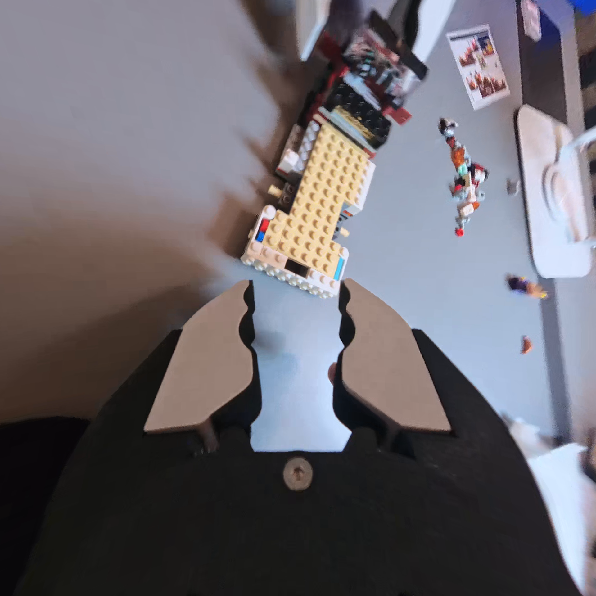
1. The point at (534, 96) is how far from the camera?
35.0 cm.
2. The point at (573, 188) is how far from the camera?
35.4 cm.
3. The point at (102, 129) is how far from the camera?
13.2 cm.
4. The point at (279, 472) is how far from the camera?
5.0 cm.
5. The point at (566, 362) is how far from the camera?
32.9 cm.
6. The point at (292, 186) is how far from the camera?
16.9 cm.
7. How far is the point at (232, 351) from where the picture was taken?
8.3 cm.
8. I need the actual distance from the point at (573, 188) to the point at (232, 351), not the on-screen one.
52.2 cm.
